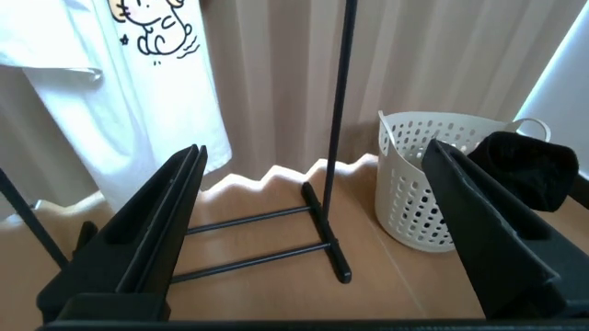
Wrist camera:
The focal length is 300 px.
Which one is farther, camera-wise: the point at (132, 15) or the point at (73, 212)?
the point at (73, 212)
So how far away from us is the point at (76, 189) in this picture? Roughly is fine.
39 in
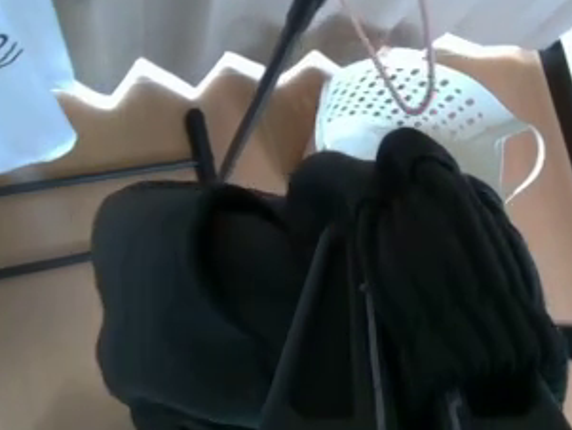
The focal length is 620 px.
So how far away from us is the point at (164, 105) in this picture? Roughly is fine.
56 in
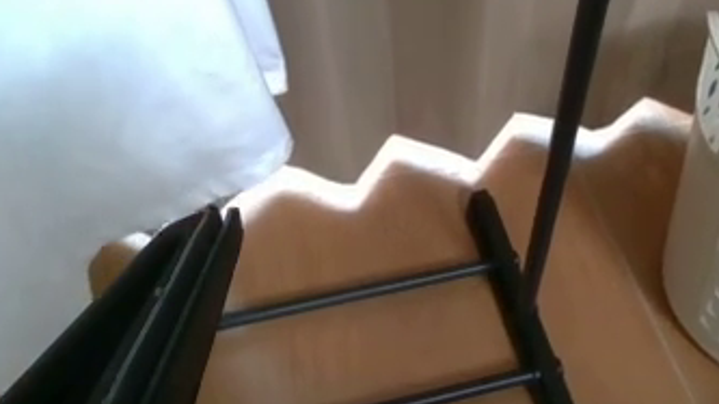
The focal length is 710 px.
So how far away from us is the point at (9, 5) in this picture? Roughly is fine.
18 in
